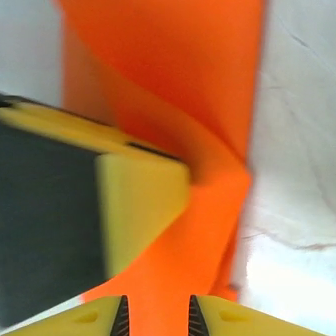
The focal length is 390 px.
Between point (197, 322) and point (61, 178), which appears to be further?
point (61, 178)

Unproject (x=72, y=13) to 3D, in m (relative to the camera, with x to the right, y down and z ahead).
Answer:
(-0.040, -0.065, 0.164)

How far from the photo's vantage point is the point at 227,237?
0.137 m

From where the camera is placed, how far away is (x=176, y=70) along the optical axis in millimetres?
139

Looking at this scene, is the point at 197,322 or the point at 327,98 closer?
the point at 197,322

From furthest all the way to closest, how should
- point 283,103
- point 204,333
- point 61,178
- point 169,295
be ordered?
point 169,295
point 283,103
point 61,178
point 204,333

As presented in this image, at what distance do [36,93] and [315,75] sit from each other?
0.131m

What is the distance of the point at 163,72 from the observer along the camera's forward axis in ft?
0.466

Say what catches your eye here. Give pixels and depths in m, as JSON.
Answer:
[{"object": "orange paper", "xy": [177, 57], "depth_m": 0.137}]

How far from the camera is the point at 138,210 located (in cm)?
11.2

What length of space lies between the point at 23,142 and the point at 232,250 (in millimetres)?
80

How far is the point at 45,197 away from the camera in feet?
0.325

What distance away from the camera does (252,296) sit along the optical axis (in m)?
0.137

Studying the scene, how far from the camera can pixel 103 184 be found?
10.3 cm

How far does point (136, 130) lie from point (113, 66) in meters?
0.028

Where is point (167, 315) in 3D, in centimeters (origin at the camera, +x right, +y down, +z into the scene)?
(0.0, 6.0, 16.0)

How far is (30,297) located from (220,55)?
92mm

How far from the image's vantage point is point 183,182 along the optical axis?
129 millimetres
